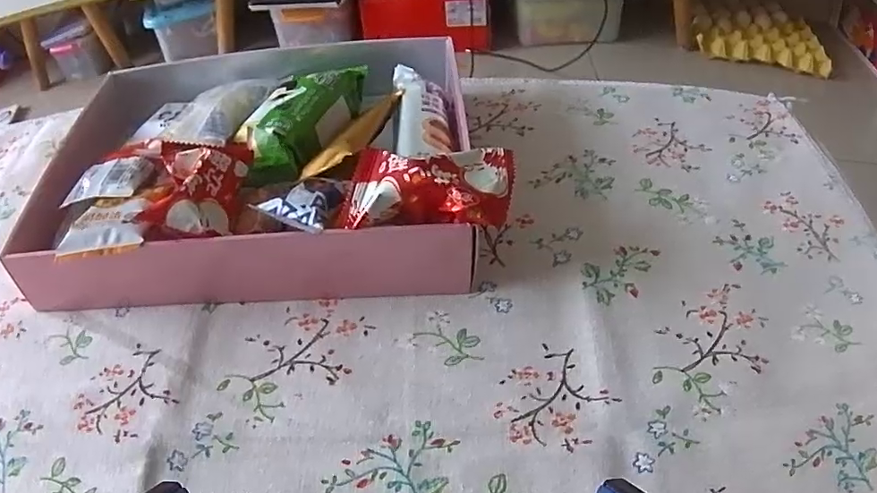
Query: The spot occupied by the red snack packet at (445,188) is where the pink box at (380,261) needs to end up; what move in the camera's left/right, up/down and forward/back directions gets it there?
(A) left: 1.1 inches, up: 1.2 inches, back: 0.9 inches (B) right: 1.1 inches, up: 1.2 inches, back: 0.9 inches (C) left: 1.1 inches, down: 1.2 inches, back: 0.9 inches (D) right: 1.1 inches, down: 1.2 inches, back: 0.9 inches
Result: (B)
Query: Is the red snack packet narrow enough to fit between the fingers when they open to 2.3 inches?
(A) Yes (B) No
Result: (A)
